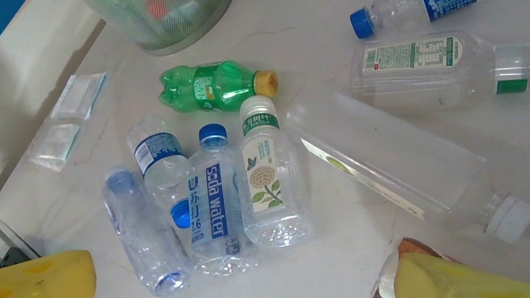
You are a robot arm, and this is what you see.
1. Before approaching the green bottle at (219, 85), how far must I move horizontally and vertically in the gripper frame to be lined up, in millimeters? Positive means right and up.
(-29, -51)
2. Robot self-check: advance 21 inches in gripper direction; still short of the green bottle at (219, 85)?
no
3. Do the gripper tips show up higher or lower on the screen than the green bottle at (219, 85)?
lower
